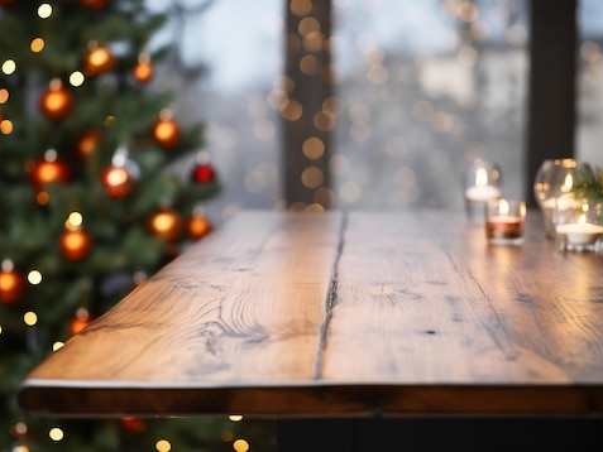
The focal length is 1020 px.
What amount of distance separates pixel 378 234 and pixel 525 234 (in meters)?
0.29

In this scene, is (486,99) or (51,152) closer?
(51,152)

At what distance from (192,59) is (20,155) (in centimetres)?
81

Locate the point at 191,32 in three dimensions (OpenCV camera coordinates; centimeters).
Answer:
(-38, -67, 353)

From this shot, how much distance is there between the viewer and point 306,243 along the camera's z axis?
193 cm

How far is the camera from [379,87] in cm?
364

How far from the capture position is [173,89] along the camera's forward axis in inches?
133

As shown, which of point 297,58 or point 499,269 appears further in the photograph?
point 297,58

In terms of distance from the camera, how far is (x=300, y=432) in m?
1.25

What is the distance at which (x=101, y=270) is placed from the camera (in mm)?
2897

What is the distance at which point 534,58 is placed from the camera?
3584 mm

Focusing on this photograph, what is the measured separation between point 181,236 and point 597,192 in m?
1.60

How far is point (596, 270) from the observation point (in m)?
1.53

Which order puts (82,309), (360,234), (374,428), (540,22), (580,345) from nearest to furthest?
1. (580,345)
2. (374,428)
3. (360,234)
4. (82,309)
5. (540,22)

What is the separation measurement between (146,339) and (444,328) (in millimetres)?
316

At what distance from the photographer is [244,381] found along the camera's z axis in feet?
2.90

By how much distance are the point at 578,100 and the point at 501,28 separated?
379mm

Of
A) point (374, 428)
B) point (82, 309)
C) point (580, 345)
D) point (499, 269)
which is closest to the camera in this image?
point (580, 345)

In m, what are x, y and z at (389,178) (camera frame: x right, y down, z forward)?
(0.32, -0.17, 3.66)

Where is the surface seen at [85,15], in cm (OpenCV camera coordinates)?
(-65, -63, 305)

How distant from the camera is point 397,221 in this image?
2.38 metres

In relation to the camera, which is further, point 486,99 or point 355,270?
point 486,99

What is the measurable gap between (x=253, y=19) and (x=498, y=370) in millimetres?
2790
